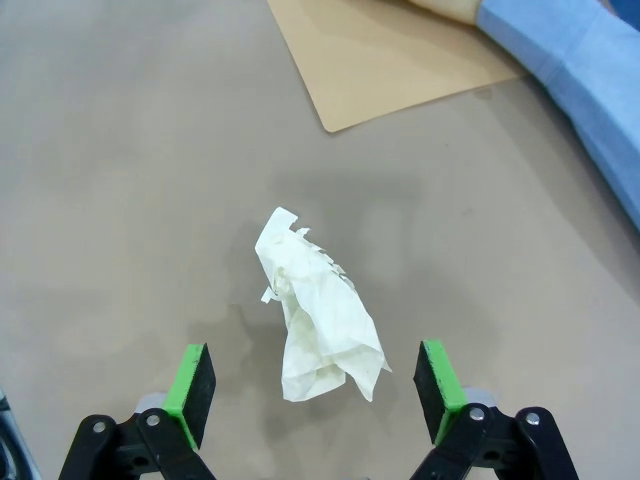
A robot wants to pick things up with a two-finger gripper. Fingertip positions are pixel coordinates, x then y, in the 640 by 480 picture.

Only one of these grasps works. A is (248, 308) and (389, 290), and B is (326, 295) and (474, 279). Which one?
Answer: A

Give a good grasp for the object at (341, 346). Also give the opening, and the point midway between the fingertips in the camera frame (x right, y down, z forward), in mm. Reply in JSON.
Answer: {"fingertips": [[253, 312], [385, 289]], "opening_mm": 68, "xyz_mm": [-1, 26, 181]}

